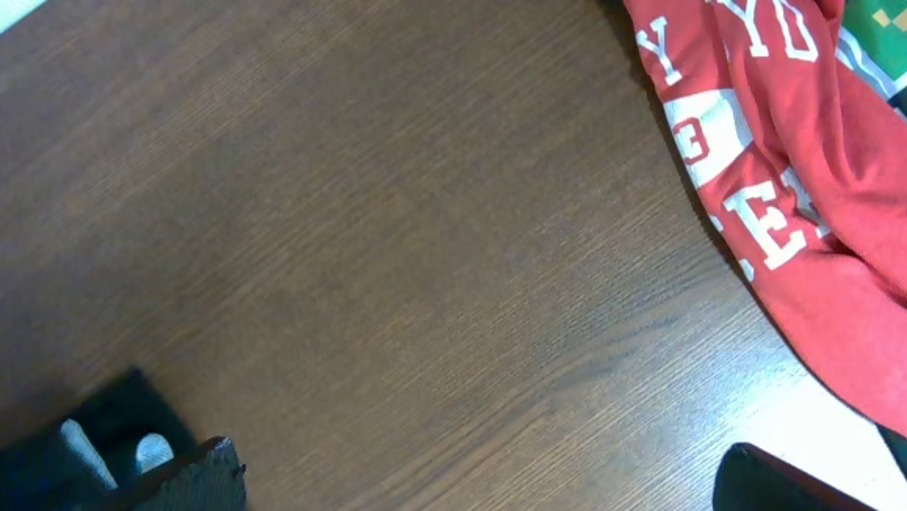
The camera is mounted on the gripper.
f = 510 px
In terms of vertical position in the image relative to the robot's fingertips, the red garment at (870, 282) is further up.
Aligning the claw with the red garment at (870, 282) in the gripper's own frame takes 230 millimeters right and 53 millimeters down.
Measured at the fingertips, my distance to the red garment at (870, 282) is 309 millimeters.
